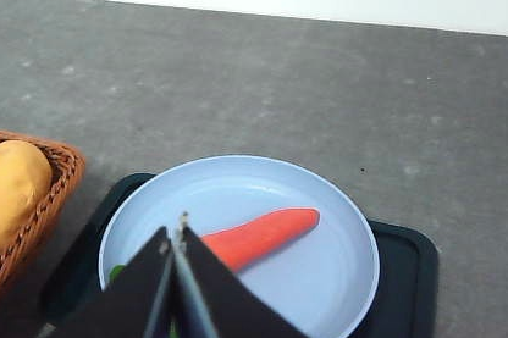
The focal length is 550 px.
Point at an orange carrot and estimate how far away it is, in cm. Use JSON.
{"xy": [241, 245], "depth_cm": 39.9}
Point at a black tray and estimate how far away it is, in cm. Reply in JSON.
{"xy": [398, 320], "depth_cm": 37.3}
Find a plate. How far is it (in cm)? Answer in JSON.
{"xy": [319, 280], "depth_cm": 40.0}
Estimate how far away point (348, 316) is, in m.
0.360
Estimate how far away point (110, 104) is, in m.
0.628
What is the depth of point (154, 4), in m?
0.835
